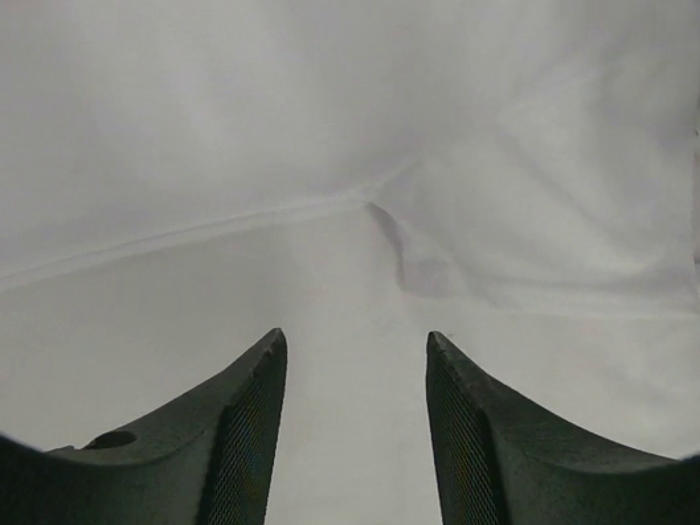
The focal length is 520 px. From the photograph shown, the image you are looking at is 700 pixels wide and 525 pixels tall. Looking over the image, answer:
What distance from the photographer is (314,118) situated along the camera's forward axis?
0.746 feet

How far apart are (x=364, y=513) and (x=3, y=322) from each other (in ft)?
0.612

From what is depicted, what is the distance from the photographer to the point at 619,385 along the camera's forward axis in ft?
0.889

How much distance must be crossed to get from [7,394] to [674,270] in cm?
32.6

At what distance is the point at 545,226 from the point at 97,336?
0.214 meters

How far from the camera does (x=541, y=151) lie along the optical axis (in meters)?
0.247

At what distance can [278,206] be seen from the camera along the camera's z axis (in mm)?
229

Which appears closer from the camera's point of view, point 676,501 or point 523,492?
point 676,501

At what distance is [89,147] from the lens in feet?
0.700

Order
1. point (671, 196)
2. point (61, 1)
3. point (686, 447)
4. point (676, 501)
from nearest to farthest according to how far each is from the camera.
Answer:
point (676, 501), point (61, 1), point (671, 196), point (686, 447)

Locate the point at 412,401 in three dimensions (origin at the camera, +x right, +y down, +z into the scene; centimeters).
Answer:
(3.1, 6.8, 25.1)

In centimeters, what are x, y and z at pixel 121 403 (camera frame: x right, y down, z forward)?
(-10.1, 6.3, 22.7)

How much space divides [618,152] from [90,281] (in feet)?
0.834

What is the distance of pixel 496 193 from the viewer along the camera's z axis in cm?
24.6

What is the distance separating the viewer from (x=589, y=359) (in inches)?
10.47

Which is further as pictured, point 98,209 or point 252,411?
point 98,209

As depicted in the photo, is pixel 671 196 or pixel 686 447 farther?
pixel 686 447

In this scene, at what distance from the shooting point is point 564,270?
0.846 feet

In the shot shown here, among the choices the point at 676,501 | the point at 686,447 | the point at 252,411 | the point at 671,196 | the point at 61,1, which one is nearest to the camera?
the point at 676,501

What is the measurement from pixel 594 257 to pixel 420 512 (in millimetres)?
158

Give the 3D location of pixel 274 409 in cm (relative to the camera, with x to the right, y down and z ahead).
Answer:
(-1.9, 3.7, 13.0)

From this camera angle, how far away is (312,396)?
0.242m

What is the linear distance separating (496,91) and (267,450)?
0.632ft
